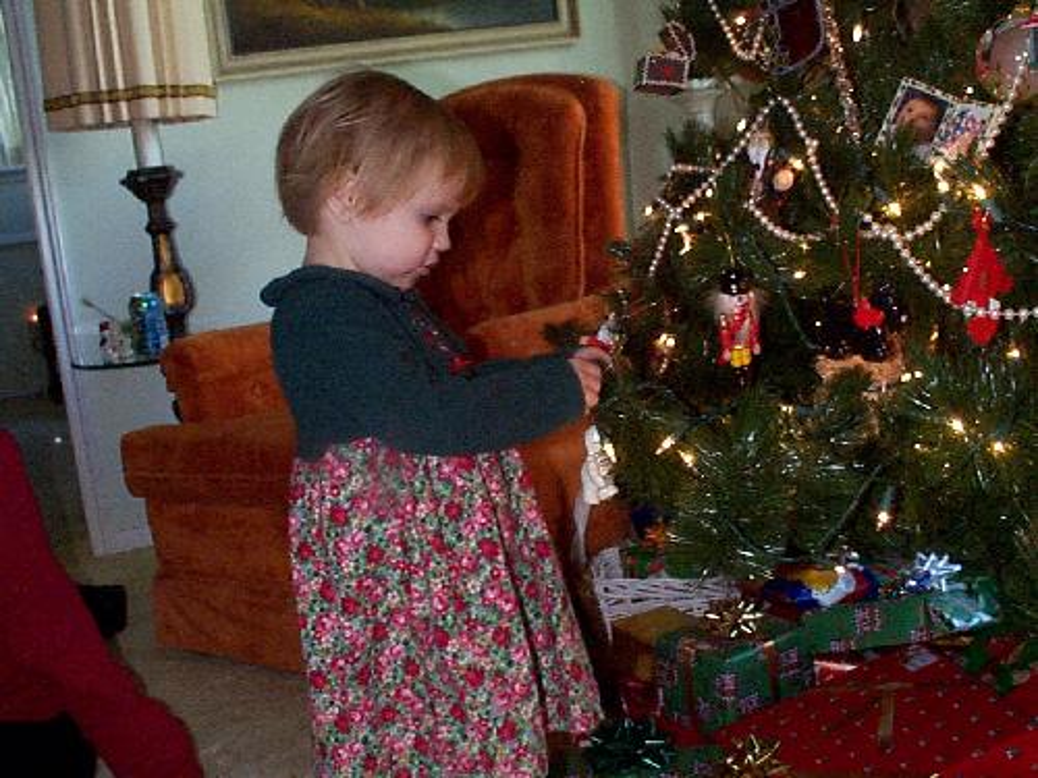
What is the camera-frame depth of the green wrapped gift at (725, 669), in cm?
139.0
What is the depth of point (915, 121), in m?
1.207
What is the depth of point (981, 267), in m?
1.132
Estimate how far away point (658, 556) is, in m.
1.595
